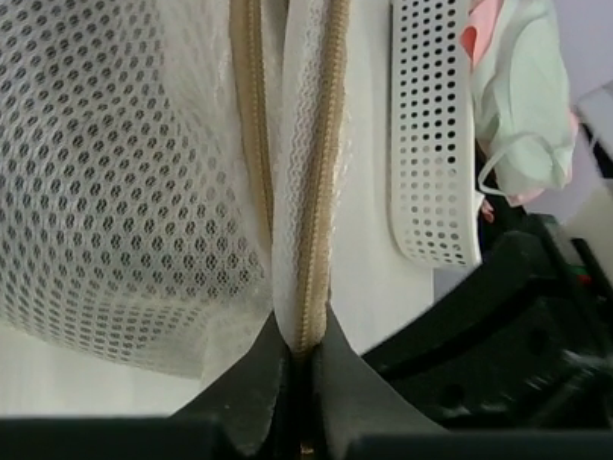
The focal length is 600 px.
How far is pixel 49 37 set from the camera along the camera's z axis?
0.157 metres

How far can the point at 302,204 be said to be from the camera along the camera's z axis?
0.112 meters

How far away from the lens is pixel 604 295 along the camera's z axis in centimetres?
17.8

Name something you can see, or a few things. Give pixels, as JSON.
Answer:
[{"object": "white mesh bag", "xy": [93, 178]}]

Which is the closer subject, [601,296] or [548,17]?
[601,296]

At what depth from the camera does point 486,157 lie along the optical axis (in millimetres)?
535

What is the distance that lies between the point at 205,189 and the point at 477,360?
3.85 inches

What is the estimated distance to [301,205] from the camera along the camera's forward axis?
112 millimetres

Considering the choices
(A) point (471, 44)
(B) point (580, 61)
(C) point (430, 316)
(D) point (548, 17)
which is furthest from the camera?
(B) point (580, 61)

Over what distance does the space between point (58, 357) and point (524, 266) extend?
17.3cm

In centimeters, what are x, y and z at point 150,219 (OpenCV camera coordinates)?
(-3.9, -0.3, 15.1)

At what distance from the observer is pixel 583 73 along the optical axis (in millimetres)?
724

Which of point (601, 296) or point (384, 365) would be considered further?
point (384, 365)

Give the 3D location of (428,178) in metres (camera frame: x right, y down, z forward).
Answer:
(0.112, -0.047, 0.547)

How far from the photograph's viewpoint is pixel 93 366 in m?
0.243

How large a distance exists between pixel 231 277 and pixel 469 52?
1.385 ft

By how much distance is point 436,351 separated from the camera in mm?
194
